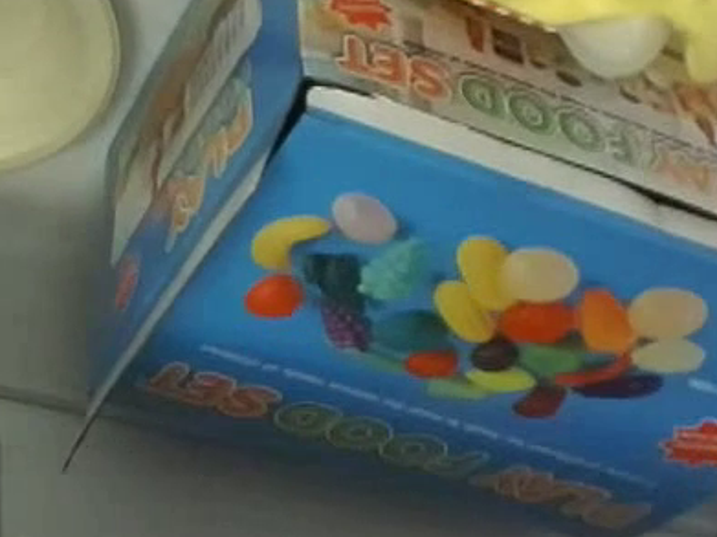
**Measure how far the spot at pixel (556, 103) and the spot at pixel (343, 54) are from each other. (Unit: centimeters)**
approximately 8.7 cm

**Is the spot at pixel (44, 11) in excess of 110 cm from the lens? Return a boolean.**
false

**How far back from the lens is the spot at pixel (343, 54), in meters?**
approximately 0.470 m

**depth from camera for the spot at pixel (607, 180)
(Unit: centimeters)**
approximately 49.7 cm

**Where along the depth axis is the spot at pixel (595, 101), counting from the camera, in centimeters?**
approximately 52.5 cm

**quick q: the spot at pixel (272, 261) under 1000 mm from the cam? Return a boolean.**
true

